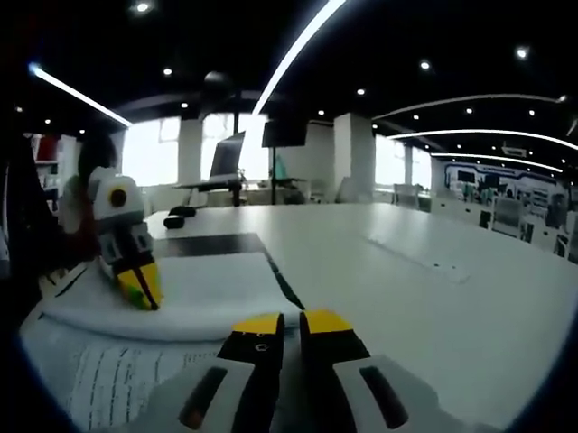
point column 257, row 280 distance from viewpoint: 0.2 metres
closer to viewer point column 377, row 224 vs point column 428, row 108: point column 377, row 224
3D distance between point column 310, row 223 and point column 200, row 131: 4.6 metres
